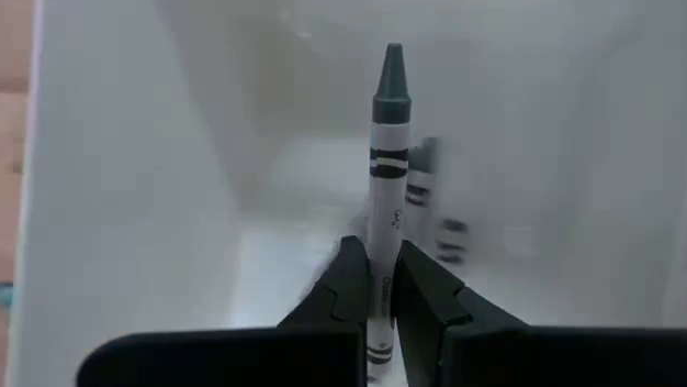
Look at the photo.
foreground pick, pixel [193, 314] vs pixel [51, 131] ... Pixel [51, 131]
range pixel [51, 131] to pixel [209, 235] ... 6.8 cm
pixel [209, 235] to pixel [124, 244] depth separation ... 3.5 cm
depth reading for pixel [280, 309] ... 15.1 cm
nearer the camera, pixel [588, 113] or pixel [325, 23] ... Pixel [588, 113]
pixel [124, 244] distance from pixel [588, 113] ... 15.8 cm
